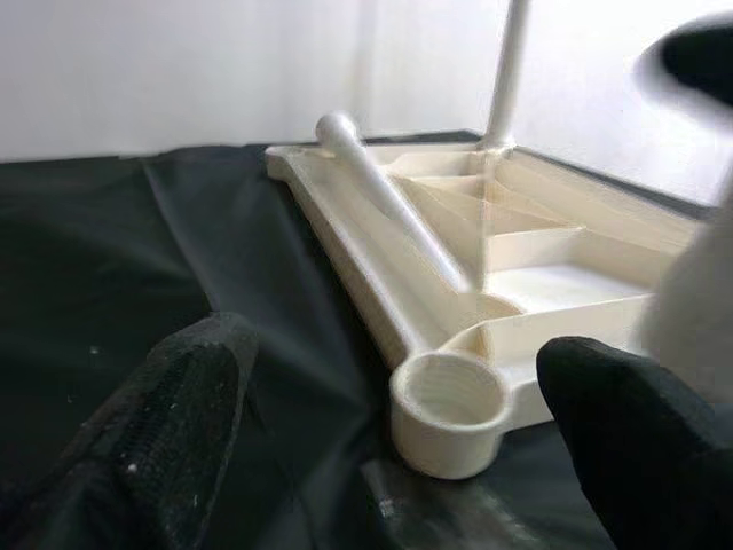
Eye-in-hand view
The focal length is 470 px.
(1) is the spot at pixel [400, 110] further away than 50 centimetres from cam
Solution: Yep
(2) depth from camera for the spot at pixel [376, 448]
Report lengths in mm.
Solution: 238 millimetres
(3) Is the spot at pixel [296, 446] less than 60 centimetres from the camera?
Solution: Yep
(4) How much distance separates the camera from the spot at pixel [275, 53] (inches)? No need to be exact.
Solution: 27 inches
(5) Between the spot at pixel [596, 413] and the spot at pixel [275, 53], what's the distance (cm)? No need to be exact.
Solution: 73 centimetres
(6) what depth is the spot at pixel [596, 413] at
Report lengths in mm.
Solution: 80 millimetres
